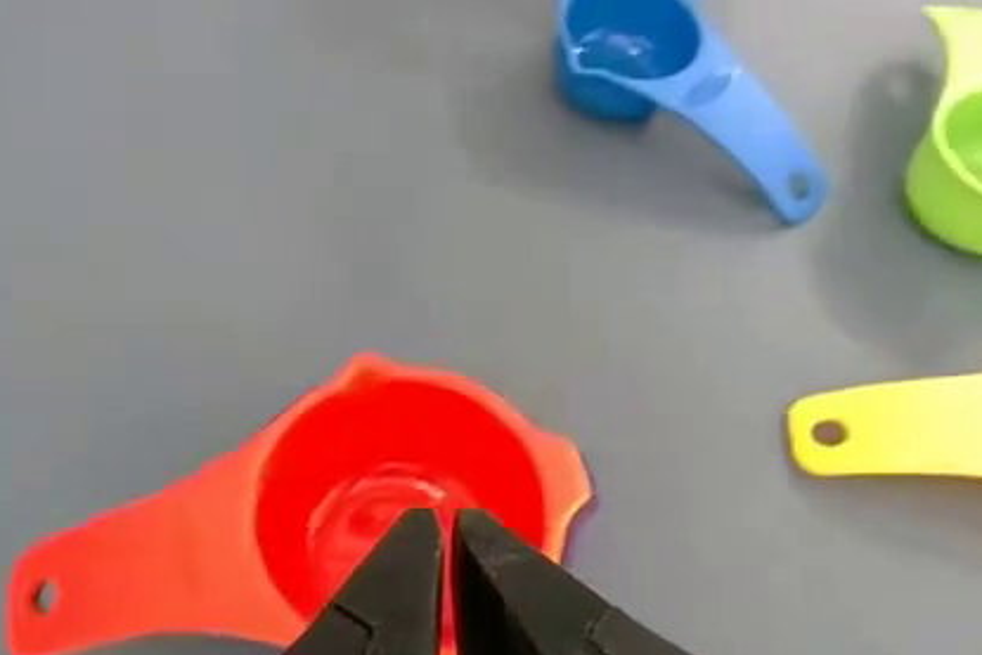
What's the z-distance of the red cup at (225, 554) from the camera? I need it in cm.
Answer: About 18.5 centimeters
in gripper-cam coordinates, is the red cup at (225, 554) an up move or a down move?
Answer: Down
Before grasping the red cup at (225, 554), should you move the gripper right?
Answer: No
